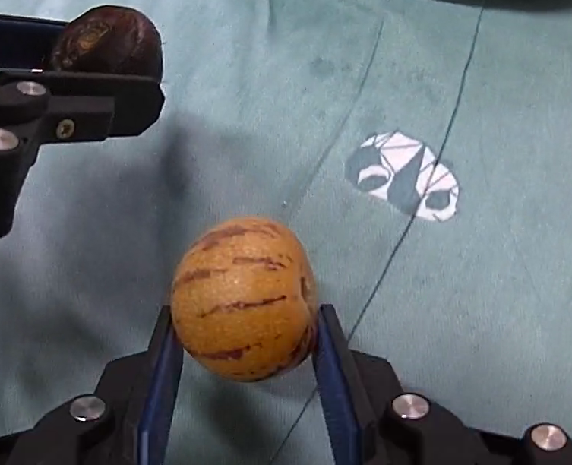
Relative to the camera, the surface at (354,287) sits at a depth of 6.2 inches.
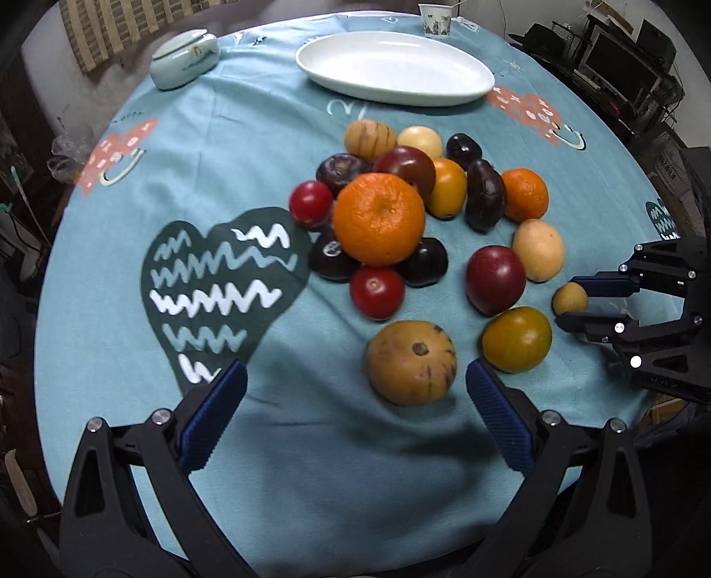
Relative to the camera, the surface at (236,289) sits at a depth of 6.0 inches.
